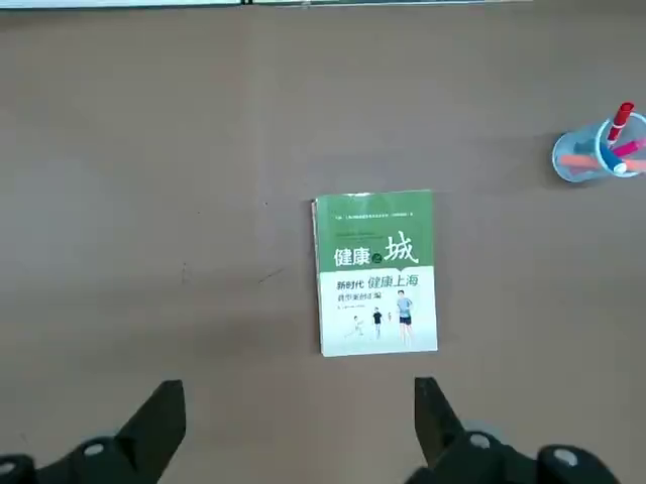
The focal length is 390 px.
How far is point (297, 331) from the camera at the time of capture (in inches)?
24.29

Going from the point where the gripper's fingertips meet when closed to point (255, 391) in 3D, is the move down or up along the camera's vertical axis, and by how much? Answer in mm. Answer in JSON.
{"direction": "down", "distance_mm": 180}

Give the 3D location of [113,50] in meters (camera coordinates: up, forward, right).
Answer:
(0.293, 0.587, -0.319)

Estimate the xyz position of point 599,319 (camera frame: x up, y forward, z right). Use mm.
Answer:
(-126, 648, 460)

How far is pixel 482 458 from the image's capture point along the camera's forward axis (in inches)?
3.54

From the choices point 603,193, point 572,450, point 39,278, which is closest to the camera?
point 572,450

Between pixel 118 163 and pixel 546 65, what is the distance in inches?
27.40

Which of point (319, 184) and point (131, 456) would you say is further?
point (319, 184)

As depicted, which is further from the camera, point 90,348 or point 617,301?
point 617,301

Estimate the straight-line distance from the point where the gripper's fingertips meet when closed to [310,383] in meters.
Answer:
0.496

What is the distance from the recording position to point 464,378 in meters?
0.636

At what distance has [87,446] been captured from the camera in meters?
0.096

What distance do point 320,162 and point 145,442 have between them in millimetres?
536

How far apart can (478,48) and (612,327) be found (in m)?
0.511

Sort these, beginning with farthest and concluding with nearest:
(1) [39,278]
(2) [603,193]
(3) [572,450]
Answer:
(2) [603,193] > (1) [39,278] > (3) [572,450]

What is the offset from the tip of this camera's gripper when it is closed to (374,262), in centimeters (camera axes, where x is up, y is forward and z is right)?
(2.7, 42.0, 8.3)

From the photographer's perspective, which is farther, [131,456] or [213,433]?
[213,433]

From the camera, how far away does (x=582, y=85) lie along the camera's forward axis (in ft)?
2.077

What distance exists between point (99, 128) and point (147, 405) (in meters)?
0.595

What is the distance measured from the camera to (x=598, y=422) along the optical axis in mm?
654

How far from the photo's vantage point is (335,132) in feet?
2.005

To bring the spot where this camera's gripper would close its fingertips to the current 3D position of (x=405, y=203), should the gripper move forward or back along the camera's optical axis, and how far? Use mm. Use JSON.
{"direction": "forward", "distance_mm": 419}

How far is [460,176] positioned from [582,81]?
0.258 m

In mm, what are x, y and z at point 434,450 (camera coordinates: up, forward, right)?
(-60, 112, 32)

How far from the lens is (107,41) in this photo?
0.586 m

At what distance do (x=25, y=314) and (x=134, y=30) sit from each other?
0.463 metres

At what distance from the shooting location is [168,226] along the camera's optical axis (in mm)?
601
